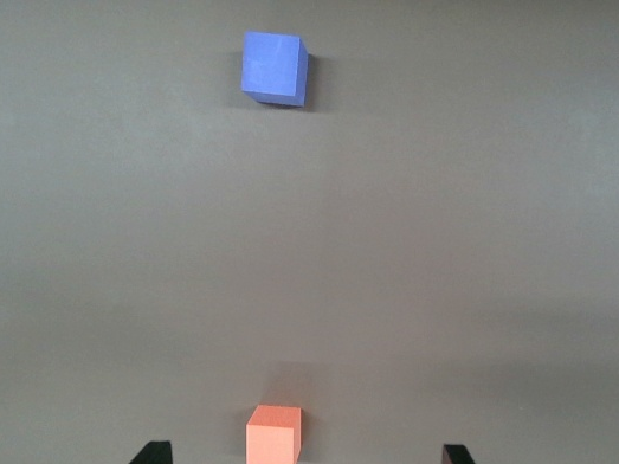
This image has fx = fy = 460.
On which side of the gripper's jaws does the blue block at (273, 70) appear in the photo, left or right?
Left

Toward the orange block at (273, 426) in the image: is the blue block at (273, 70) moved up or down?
Down

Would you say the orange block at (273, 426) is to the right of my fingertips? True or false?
False

